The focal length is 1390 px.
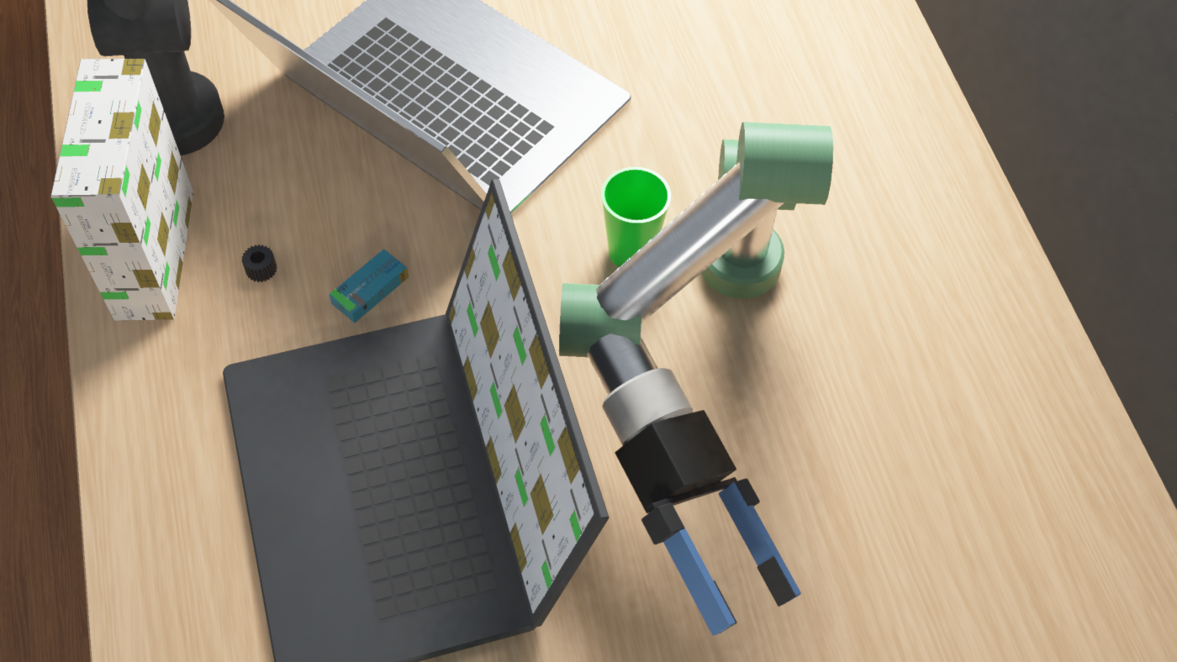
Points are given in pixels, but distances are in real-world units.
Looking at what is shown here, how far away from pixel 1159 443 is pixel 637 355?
1.773 ft

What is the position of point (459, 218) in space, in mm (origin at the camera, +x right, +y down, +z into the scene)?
(-142, -124, 1529)

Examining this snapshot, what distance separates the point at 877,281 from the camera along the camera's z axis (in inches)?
58.90

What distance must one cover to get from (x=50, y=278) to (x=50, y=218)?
0.426 feet

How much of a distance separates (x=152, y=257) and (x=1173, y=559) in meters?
1.035

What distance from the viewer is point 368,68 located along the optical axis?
5.323 feet

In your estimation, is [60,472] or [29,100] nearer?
[60,472]

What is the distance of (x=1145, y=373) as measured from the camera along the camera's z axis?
4.486 feet

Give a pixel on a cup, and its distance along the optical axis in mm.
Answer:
(633, 203), 1481 mm

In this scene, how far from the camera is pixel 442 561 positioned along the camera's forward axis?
1.305m

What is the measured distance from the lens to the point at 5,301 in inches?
92.61

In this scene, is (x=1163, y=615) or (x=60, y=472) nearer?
(x=1163, y=615)

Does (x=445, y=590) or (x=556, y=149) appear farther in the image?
(x=556, y=149)

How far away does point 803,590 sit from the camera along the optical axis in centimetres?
131.1

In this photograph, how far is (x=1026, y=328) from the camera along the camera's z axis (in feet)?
4.816

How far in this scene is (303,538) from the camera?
131.5 centimetres

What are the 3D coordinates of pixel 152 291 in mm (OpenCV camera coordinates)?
(-440, -40, 1405)

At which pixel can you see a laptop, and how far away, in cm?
(451, 90), 160.9 cm

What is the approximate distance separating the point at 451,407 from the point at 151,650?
361 millimetres
